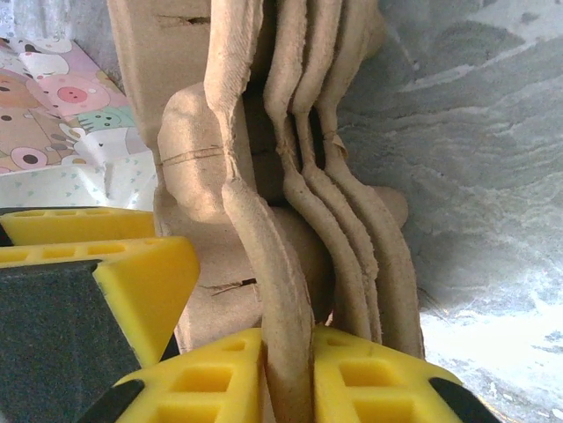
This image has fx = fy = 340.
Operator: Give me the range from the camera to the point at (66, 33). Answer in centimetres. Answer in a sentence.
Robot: From the viewpoint of this photo, the point at (66, 33) is 35.9 cm away.
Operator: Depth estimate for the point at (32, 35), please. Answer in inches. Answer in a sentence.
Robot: In camera coordinates, the point at (32, 35) has a depth of 17.8 in.
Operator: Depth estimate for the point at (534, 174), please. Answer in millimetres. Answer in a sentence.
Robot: The z-distance from the camera to the point at (534, 174) is 102 mm.
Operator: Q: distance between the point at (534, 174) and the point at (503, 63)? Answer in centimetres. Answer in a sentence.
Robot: A straight line from the point at (534, 174) to the point at (503, 63) would be 3.4 cm long.
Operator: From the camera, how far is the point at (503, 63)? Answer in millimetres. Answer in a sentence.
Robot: The point at (503, 63) appears at a camera distance of 100 mm.
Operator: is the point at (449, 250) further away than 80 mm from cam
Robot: yes
